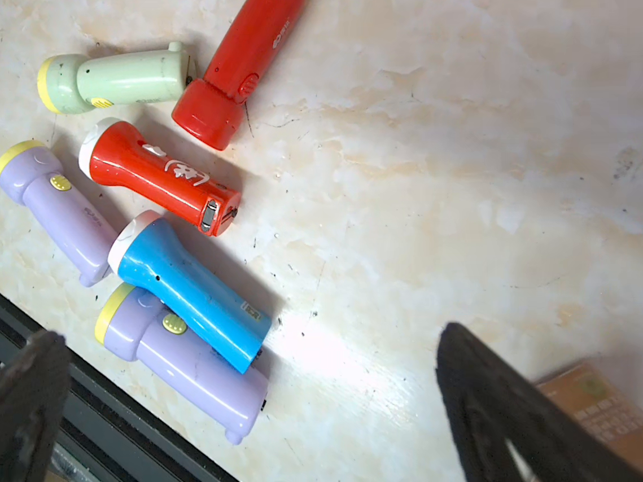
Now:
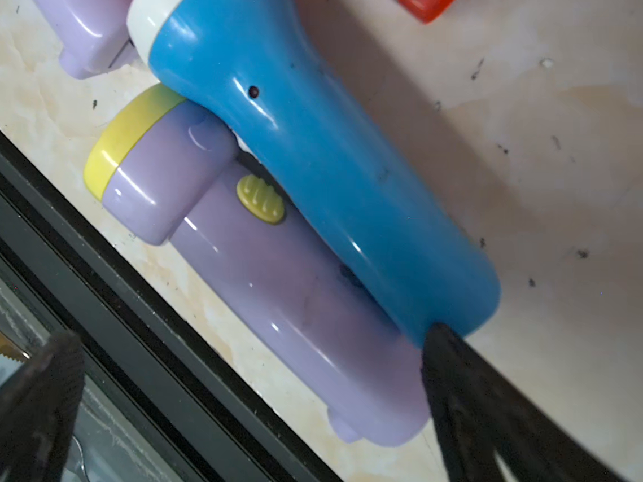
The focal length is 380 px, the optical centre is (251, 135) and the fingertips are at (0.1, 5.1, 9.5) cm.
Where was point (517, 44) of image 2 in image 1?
[265, 230]
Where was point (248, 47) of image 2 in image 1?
[154, 260]
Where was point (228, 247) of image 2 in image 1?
[161, 350]
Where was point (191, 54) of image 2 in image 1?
[134, 268]
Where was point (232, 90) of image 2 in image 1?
[151, 279]
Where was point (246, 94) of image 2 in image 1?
[156, 279]
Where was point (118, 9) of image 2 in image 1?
[105, 253]
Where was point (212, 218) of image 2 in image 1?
[153, 338]
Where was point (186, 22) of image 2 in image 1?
[131, 255]
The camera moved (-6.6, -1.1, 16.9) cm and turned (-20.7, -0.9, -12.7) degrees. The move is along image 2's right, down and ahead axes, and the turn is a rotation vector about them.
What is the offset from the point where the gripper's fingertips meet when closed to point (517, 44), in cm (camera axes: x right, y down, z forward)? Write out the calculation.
Match in image 1: (265, 230)
Lens distortion: small
With the camera's turn undone = (265, 230) rotated by (20.7, 0.9, 12.7) degrees = (265, 93)
Shift in x = 265 − 517 = -252 px
Pixels from centre = 265 − 251 = 14 px
Depth = (focal length × move right − pixels from centre × move ahead) ÷ shift = (380 × (-6.6) − 14 × 16.9) ÷ (-252) = (-2508 − 236.6) ÷ (-252) = -2744.6 ÷ (-252) = 10.9 cm
Right of the camera ≈ 7.6 cm
Down from the camera ≈ -2.4 cm
Offset = (right, down, depth) − fingertips = (7.6, -2.4, 10.9) − (0.1, 5.1, 9.5) = (7.5, -7.5, 1.4) cm
Between the fingers? no
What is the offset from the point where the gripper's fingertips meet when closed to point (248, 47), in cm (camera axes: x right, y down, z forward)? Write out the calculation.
Match in image 1: (154, 260)
Lens distortion: small
With the camera's turn undone = (154, 260) rotated by (20.7, 0.9, 12.7) degrees = (155, 97)
Shift in x = 155 − 248 = -93 px
Pixels from centre = 155 − 251 = -96 px
Depth = (focal length × move right − pixels from centre × move ahead) ÷ shift = (380 × (-6.6) − (-96) × 16.9) ÷ (-93) = (-2508 − (-1622.4)) ÷ (-93) = -885.6 ÷ (-93) = 9.5 cm
Right of the camera = (x − centre x) × depth ÷ focal length = (248 − 251) × 9.5 ÷ 380 = -0.1 cm
Down from the camera = (y − centre y) × depth ÷ focal length = (47 − 135) × 9.5 ÷ 380 = -2.2 cm
Offset = (right, down, depth) − fingertips = (-0.1, -2.2, 9.5) − (0.1, 5.1, 9.5) = (-0.2, -7.3, 0.0) cm
Between the fingers? no
